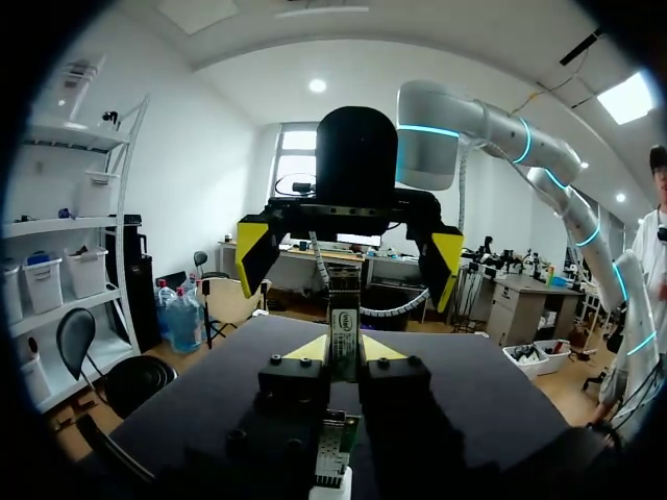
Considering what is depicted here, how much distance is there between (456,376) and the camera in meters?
0.353

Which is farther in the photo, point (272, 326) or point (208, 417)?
point (272, 326)

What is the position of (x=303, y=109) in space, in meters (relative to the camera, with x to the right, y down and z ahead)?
(-0.538, -1.954, 2.457)

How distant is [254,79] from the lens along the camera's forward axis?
5.508 feet

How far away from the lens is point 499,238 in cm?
245.8

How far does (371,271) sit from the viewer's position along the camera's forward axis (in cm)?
262.8

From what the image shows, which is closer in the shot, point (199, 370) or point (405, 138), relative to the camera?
point (405, 138)

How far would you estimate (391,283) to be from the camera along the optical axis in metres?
2.590

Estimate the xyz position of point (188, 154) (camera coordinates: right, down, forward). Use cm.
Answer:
(-163.1, -105.0, 169.3)

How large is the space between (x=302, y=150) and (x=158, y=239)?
7.676 ft

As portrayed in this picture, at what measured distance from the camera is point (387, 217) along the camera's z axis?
0.168 m

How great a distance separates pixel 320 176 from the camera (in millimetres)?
171

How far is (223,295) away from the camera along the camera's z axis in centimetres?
117.5

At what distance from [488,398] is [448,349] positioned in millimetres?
197

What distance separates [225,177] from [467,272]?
321.7cm

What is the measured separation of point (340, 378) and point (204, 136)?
2.736 meters

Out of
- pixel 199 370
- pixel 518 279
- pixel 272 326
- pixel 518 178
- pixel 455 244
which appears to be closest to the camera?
pixel 455 244

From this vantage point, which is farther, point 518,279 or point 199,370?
point 518,279

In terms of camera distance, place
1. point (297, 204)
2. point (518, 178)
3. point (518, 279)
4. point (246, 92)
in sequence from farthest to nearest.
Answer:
point (518, 178) > point (246, 92) > point (518, 279) > point (297, 204)

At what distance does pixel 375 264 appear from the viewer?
9.151 ft

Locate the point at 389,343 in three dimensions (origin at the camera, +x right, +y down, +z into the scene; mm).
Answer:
(111, 216, 497)

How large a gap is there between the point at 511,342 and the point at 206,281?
2322 millimetres

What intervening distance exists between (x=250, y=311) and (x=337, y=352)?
1.411 metres
